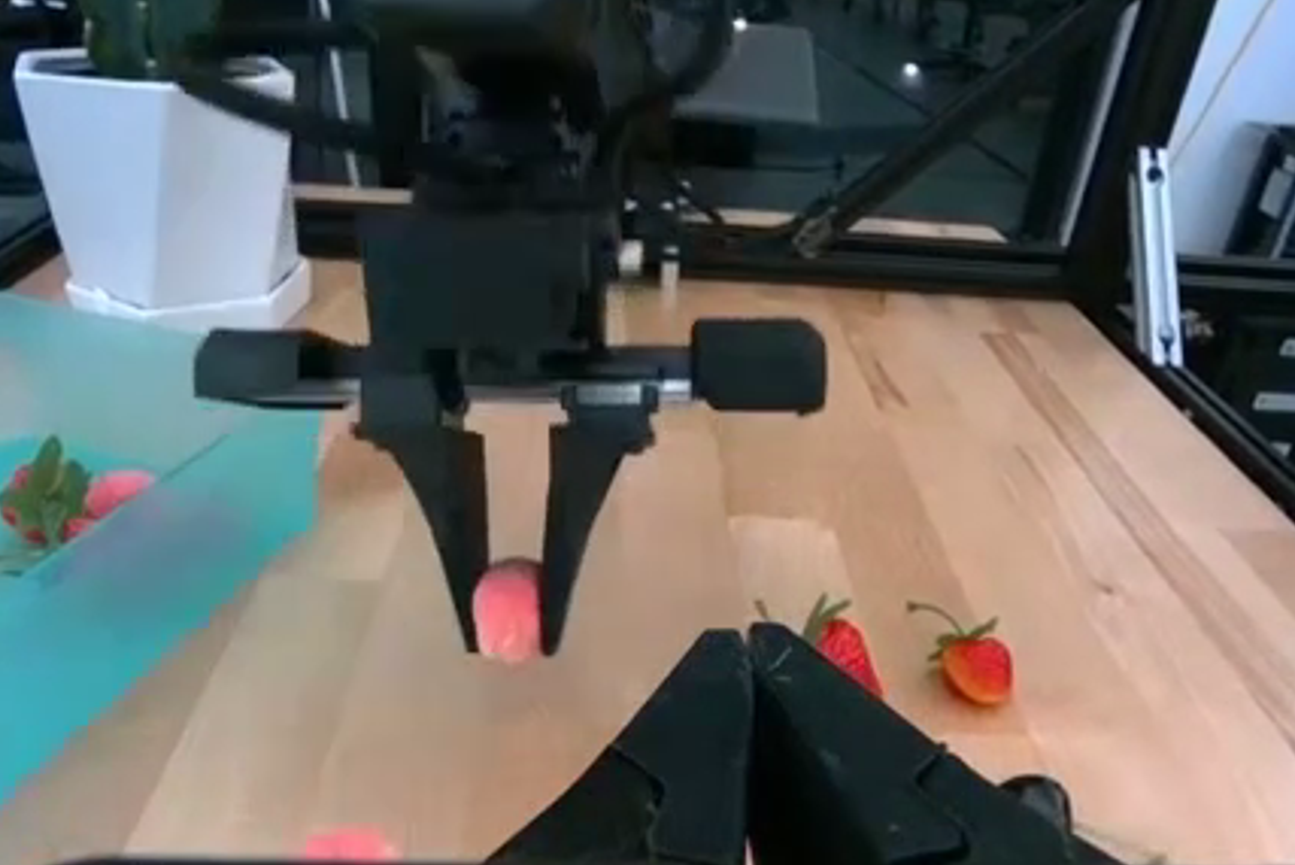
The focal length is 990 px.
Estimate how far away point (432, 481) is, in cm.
28.9
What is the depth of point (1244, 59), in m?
3.011
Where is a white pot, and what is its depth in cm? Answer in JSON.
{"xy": [165, 174], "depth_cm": 49.9}
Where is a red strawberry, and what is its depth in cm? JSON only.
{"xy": [972, 657], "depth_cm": 35.3}
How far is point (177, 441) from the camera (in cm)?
44.0
